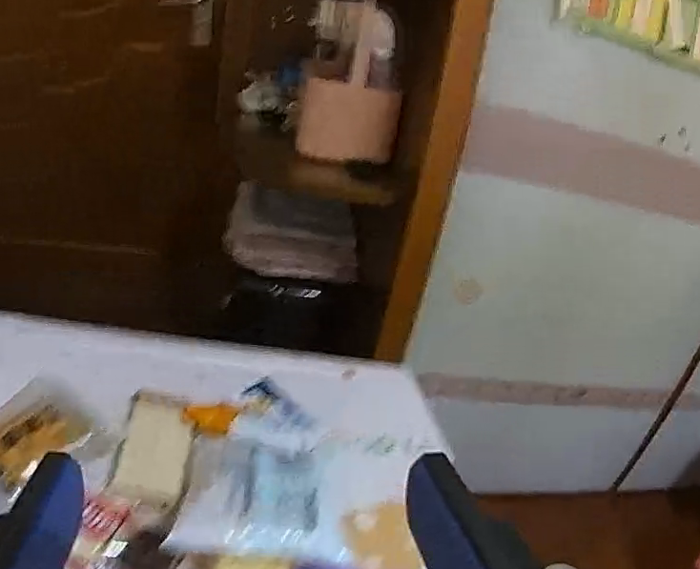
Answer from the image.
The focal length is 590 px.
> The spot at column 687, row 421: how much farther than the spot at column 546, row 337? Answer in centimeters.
Close to 20 centimeters.
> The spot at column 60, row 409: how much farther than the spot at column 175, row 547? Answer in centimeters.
Close to 7 centimeters.
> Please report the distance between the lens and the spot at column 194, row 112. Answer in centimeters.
It's 143 centimeters away.
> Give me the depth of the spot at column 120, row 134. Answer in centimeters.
Maybe 143 centimeters.
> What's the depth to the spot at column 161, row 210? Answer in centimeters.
Close to 156 centimeters.
